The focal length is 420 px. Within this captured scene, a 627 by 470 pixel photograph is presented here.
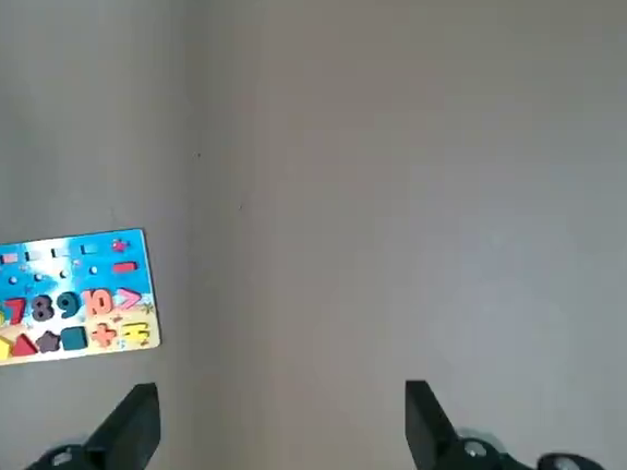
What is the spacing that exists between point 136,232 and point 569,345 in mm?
667

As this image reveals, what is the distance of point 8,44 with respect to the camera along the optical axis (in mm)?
584

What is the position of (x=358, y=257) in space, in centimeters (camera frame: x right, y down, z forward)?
(6.5, 3.4, 62.2)

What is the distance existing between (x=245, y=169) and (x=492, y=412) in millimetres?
524

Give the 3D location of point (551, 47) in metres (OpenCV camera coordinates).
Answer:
(0.338, -0.267, 0.600)

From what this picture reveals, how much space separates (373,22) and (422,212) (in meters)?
0.278

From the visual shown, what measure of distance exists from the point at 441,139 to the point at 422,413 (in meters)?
0.551

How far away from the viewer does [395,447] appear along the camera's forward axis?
25.50 inches

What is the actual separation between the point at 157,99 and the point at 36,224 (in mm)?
253

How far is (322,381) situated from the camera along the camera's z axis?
2.088 feet

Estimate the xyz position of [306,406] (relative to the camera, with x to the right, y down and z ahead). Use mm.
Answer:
(-10, 260, 639)

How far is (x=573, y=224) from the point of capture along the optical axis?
0.624m

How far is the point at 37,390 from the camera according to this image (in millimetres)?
626

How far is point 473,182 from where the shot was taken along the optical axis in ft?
2.021

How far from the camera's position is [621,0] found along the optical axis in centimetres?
59.6

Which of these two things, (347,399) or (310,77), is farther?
(347,399)

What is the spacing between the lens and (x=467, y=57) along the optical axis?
0.600m

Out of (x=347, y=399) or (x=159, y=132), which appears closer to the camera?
(x=159, y=132)

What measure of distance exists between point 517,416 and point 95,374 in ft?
2.117

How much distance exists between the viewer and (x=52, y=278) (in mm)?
608
